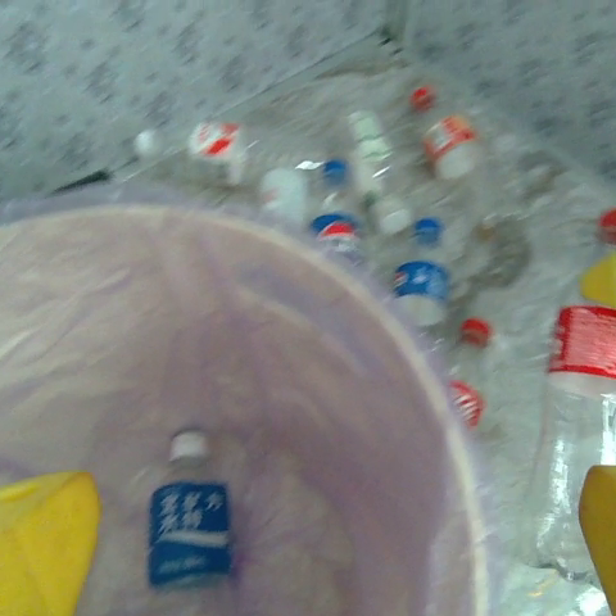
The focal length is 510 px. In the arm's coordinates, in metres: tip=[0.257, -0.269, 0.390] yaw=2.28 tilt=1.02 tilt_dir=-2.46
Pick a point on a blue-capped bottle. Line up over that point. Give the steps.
Blue-capped bottle: at (421, 276)
Where the gripper would land: (313, 597)
Error right in the picture ≈ 0.100 m
Error up in the picture ≈ 0.274 m
Picture right, in the arm's axes = (cos(yaw), sin(yaw)) = (cos(2.28), sin(2.28)) = (-0.651, 0.759)
Picture up, in the arm's axes = (-sin(yaw), cos(yaw)) = (-0.759, -0.651)
Move = error right × picture right + error up × picture up = 0.100 × (-0.651, 0.759) + 0.274 × (-0.759, -0.651) = (-0.273, -0.102) m
Target = tip + move = (0.257, -0.269) + (-0.273, -0.102) = (-0.016, -0.371) m
Distance to move = √((-0.273)² + (-0.102)²) = 0.291 m
Lined up to begin with (within 0.02 m)? 0.291 ≥ 0.02, so no
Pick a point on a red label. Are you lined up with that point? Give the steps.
Red label: at (610, 343)
Where the gripper would land: (313, 597)
Error right in the picture ≈ 0.171 m
Error up in the picture ≈ 0.123 m
Picture right, in the arm's axes = (cos(yaw), sin(yaw)) = (cos(2.28), sin(2.28)) = (-0.651, 0.759)
Picture up, in the arm's axes = (-sin(yaw), cos(yaw)) = (-0.759, -0.651)
Move = error right × picture right + error up × picture up = 0.171 × (-0.651, 0.759) + 0.123 × (-0.759, -0.651) = (-0.205, 0.050) m
Target = tip + move = (0.257, -0.269) + (-0.205, 0.050) = (0.052, -0.219) m
Distance to move = √((-0.205)² + 0.050²) = 0.211 m
Lined up (within 0.02 m)? 0.211 ≥ 0.02, so no
